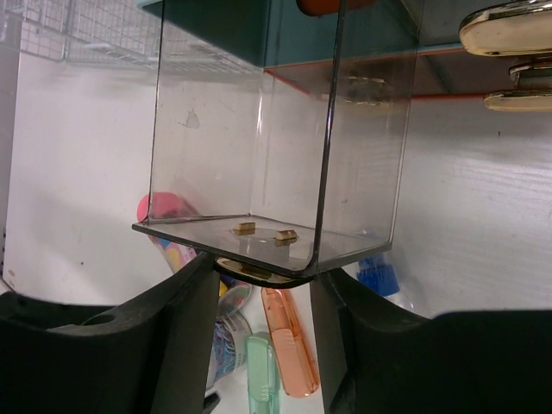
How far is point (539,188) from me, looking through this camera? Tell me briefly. About 17.0 centimetres.
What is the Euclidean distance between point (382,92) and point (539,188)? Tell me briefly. That's roughly 10.5 centimetres.
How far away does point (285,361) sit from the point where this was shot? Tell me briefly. 24.6 centimetres.
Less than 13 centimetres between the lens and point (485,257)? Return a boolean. false
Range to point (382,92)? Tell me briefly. 13.1 centimetres from the camera.
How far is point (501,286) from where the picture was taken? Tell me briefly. Depth: 17.9 centimetres.
